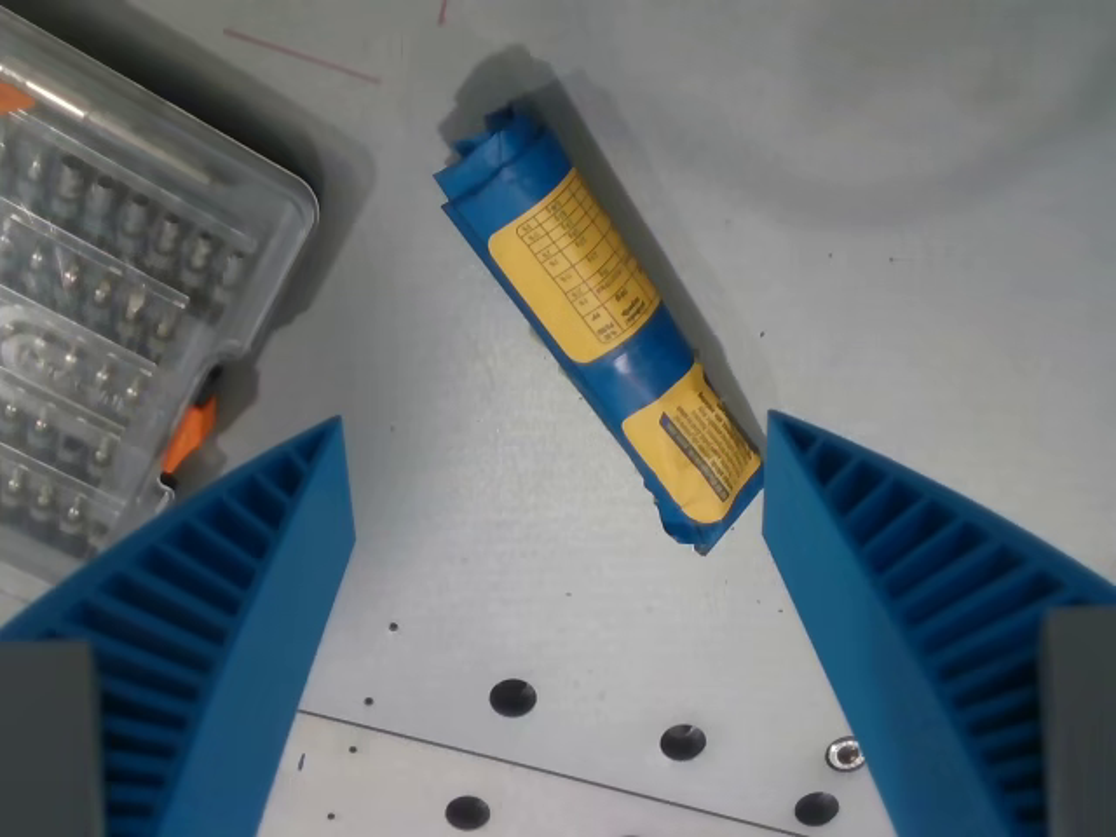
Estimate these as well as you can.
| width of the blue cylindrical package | 36 mm |
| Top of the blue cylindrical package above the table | 29 mm |
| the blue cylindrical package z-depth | 297 mm |
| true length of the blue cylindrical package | 144 mm |
